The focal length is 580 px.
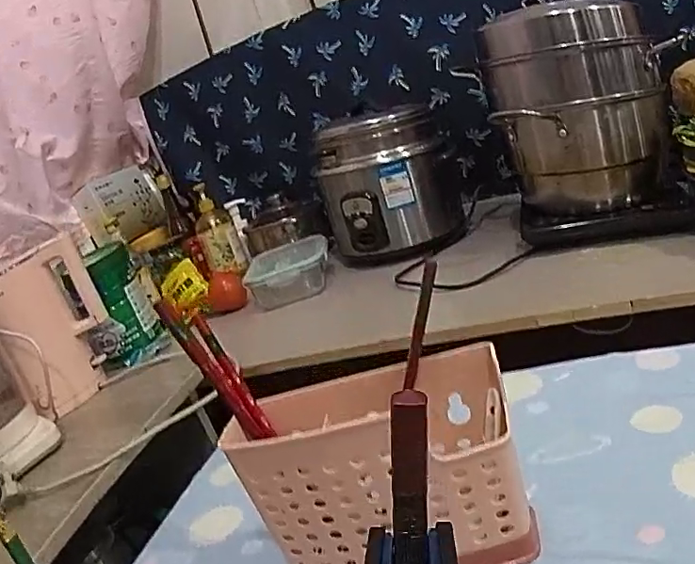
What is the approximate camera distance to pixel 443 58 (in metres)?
1.145

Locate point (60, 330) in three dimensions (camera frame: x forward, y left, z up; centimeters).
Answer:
(81.7, 44.0, -5.4)

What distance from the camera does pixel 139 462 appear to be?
0.787 meters

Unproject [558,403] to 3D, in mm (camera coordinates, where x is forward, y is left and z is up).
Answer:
(528, -204, -113)

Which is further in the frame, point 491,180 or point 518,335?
point 491,180

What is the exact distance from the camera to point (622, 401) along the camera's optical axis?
0.495m

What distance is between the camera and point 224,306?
3.553ft

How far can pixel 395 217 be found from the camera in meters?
0.992

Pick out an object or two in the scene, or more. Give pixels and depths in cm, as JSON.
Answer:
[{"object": "dark red chopstick", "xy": [410, 476], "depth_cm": 10.1}]

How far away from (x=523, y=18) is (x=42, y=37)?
3.122 feet

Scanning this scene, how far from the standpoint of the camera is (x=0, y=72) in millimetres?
997

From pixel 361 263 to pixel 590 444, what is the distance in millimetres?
700

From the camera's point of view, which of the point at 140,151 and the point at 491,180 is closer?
the point at 491,180

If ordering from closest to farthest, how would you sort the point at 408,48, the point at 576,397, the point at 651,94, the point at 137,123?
1. the point at 576,397
2. the point at 651,94
3. the point at 408,48
4. the point at 137,123

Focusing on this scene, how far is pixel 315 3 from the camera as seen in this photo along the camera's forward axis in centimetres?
127.9

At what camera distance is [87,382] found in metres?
0.838

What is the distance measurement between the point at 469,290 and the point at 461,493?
0.479 m

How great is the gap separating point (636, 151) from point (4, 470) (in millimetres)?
956
